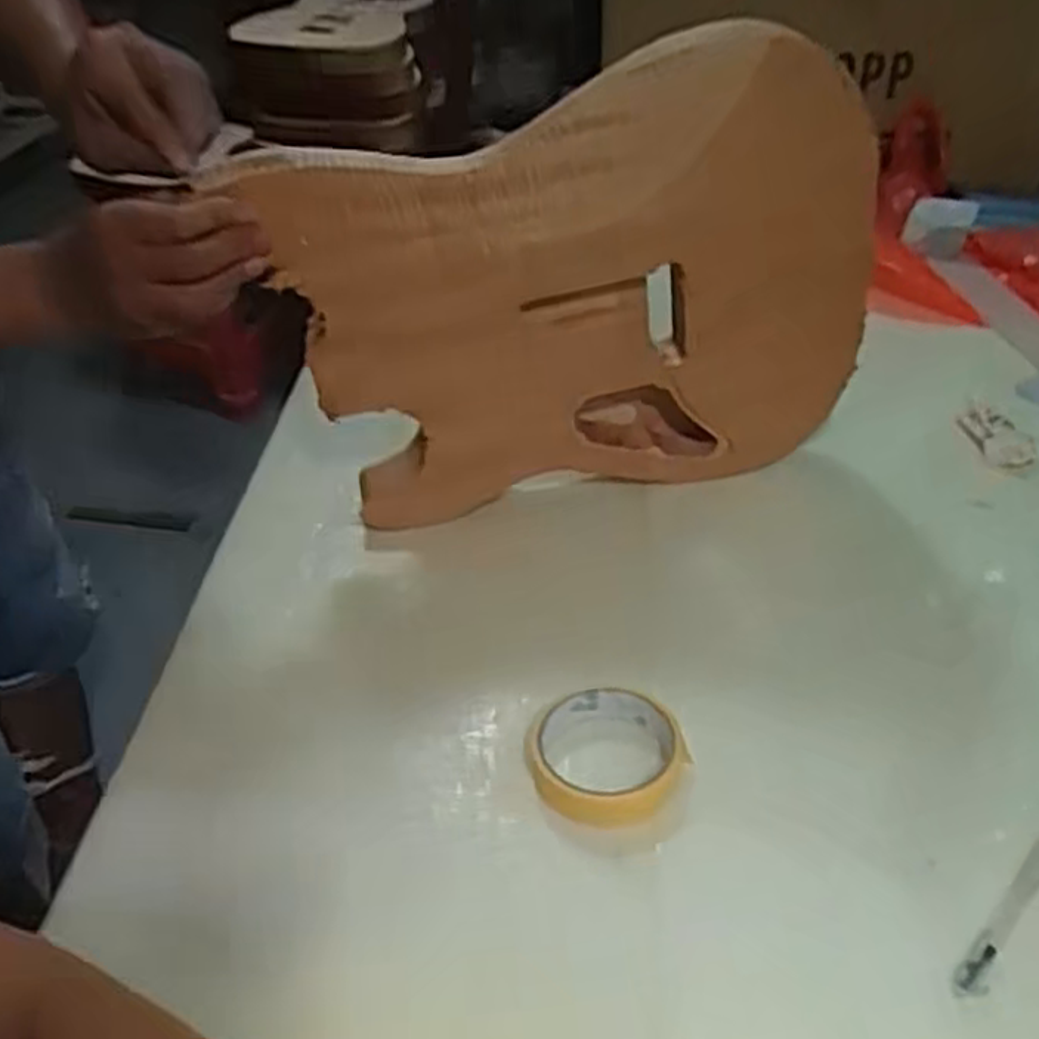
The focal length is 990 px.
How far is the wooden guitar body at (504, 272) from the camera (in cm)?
68.6
